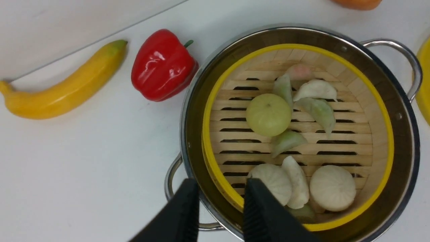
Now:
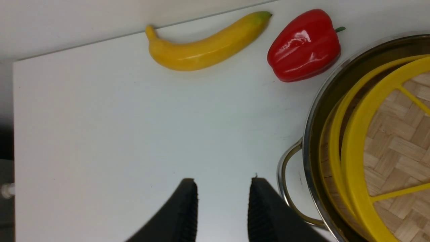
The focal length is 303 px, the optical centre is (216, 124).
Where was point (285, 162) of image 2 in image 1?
[170, 179]
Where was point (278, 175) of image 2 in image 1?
[167, 194]
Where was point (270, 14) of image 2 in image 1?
[126, 42]
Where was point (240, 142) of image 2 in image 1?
[131, 171]
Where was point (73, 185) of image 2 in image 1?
out of view
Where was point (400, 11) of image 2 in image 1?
[241, 14]
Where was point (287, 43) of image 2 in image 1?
[145, 65]
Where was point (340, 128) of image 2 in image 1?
[209, 132]
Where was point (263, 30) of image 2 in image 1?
[125, 57]
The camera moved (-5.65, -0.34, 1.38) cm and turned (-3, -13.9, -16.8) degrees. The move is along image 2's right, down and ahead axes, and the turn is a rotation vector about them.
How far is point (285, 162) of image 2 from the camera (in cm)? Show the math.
Match in image 1: (170, 179)
Lens distortion: small
Corrected for the turn = (170, 179) rotated by (3, 13.9, 16.8) degrees = (232, 158)
Parallax in x = 232 - 285 = -53 px
Pixels from centre = 232 - 216 = 16 px
Depth = (focal length * move right - pixels from centre * move ahead) / parallax = (303 * (-5.65) - 16 * 1.38) / (-53) = (-1711.95 - 22.08) / (-53) = -1734.03 / (-53) = 32.7 cm
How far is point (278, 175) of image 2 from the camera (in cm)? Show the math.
Match in image 1: (167, 194)
Lens distortion: small
Corrected for the turn = (167, 194) rotated by (3, 13.9, 16.8) degrees = (225, 171)
Parallax in x = 225 - 278 = -53 px
Pixels from centre = 225 - 216 = 9 px
Depth = (focal length * move right - pixels from centre * move ahead) / parallax = (303 * (-5.65) - 9 * 1.38) / (-53) = (-1711.95 - 12.42) / (-53) = -1724.37 / (-53) = 32.5 cm
